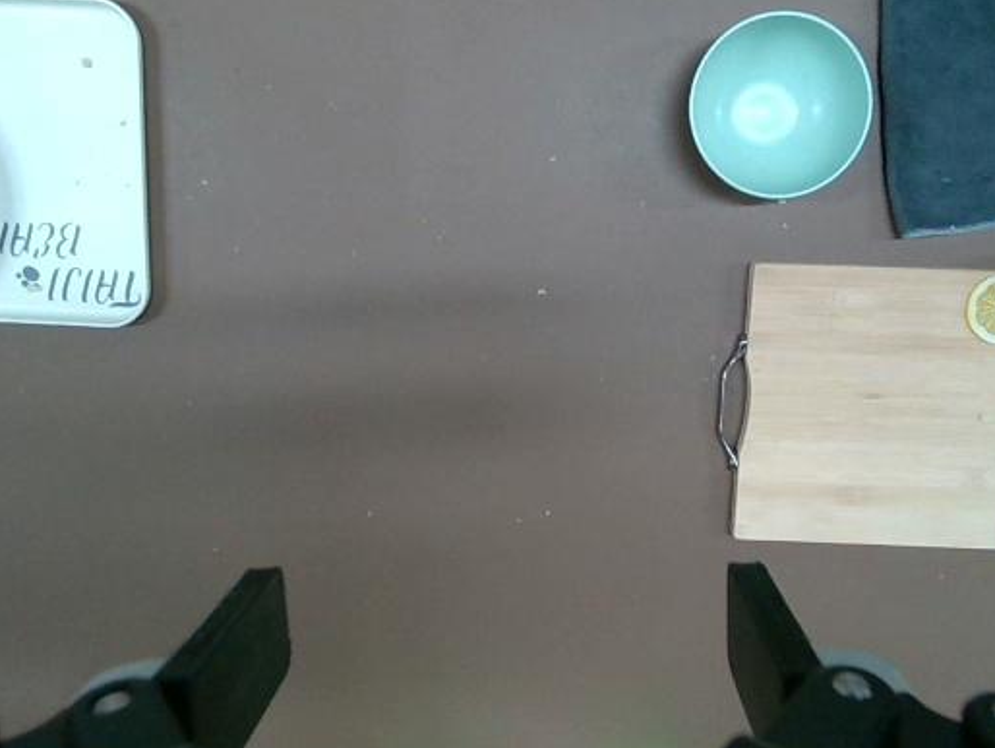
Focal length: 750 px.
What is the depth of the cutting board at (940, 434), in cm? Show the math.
True size ≈ 23.9 cm
Opposite edges: (936, 548), (948, 269)
Size in pixels = √((948 - 936)² + (548 - 269)²) = 279 px
Distance from the camera = focal length · true size / size in pixels = 750 · 23.9 / 279 = 64.2 cm
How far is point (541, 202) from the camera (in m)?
0.607
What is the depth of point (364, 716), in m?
0.684
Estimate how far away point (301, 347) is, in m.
0.630
